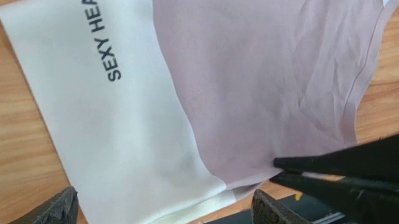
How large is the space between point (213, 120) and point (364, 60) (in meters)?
0.139

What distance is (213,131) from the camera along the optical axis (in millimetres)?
245

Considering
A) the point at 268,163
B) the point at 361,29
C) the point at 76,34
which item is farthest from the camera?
the point at 361,29

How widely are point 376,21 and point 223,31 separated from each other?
0.452ft

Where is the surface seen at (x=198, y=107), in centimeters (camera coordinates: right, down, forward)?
(-0.1, -0.2, 24.0)

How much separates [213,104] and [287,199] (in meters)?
0.109

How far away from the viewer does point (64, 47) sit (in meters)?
0.198

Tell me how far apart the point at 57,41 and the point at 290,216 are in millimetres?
144

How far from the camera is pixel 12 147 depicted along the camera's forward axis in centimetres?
18.6

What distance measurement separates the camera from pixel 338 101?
29.7 cm

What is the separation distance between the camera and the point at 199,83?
9.45 inches

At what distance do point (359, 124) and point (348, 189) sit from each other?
0.147 m

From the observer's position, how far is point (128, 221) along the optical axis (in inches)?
8.62

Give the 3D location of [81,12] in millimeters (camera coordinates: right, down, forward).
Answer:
(-61, -51, 202)

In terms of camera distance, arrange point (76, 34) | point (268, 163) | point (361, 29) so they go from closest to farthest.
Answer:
1. point (76, 34)
2. point (268, 163)
3. point (361, 29)

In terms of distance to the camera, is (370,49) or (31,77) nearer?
(31,77)

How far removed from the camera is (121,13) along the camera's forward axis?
213mm

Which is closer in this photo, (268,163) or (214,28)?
(214,28)

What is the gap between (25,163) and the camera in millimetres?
189

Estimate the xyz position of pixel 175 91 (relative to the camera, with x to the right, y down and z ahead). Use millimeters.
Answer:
(-15, -12, 232)

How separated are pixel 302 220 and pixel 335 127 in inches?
7.74

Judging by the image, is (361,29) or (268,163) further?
(361,29)

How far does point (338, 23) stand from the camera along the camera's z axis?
0.974 ft
